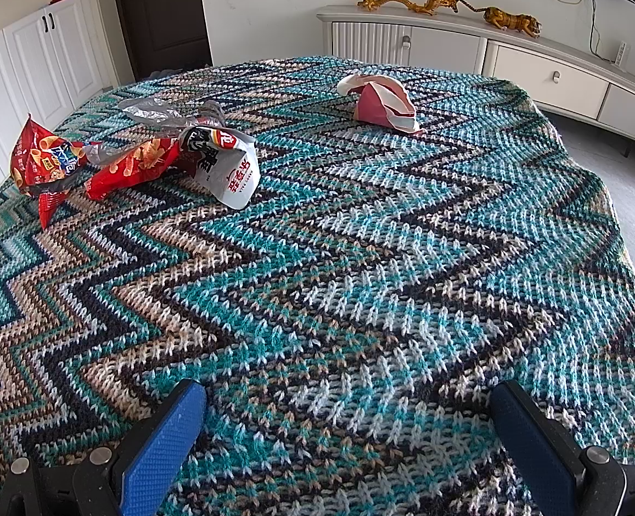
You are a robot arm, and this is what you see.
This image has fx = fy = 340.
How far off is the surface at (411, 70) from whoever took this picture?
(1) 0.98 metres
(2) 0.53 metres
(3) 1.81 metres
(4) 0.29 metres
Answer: (4) 0.29 metres
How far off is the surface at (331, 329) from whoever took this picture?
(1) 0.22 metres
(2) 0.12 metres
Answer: (2) 0.12 metres
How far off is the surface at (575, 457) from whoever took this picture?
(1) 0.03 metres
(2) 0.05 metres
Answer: (2) 0.05 metres
